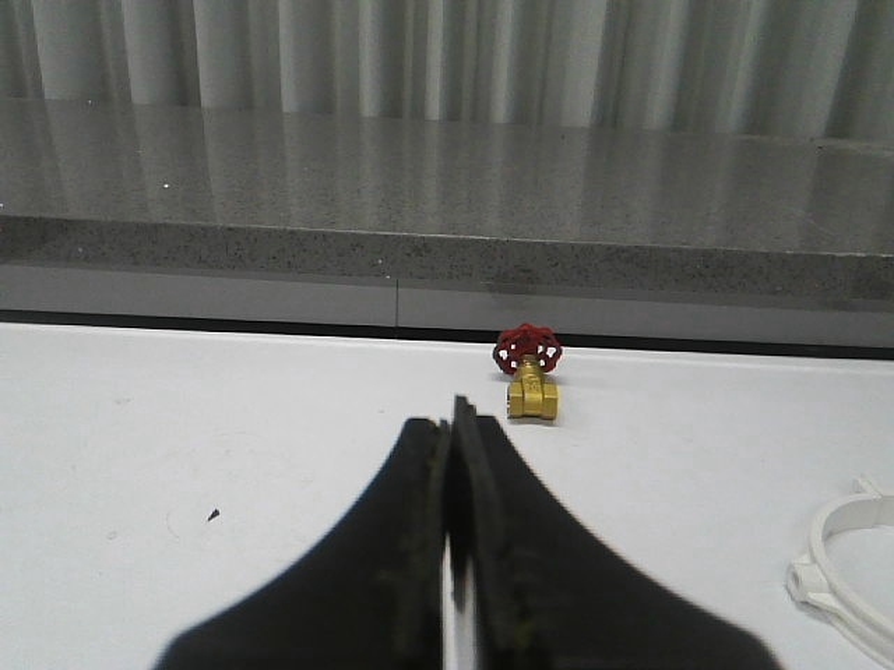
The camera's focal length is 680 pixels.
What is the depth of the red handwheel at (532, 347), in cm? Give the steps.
Real span ≈ 5.2 cm
Opposite edges: (493, 349), (560, 347)
Span in the image = √((560 − 493)² + (349 − 347)²) = 67 px
Depth = focal length × real span ÷ span in the image = 680 × 5.2 ÷ 67 = 52.8 cm
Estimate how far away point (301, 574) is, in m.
0.07
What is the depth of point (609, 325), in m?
0.61
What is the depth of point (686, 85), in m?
1.01
